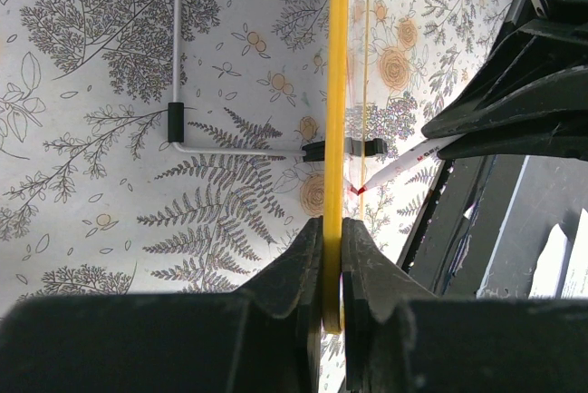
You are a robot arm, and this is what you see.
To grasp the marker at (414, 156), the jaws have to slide right.
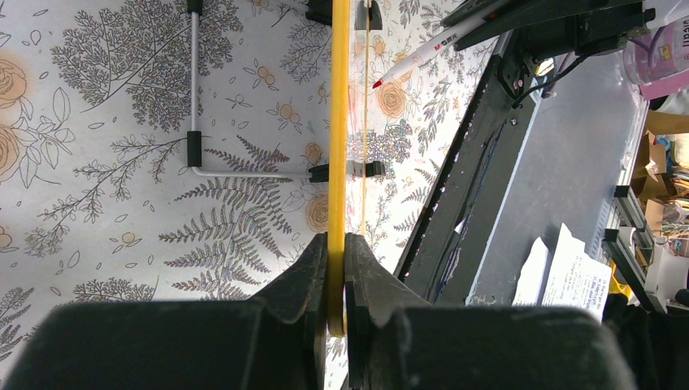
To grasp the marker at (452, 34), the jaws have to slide right.
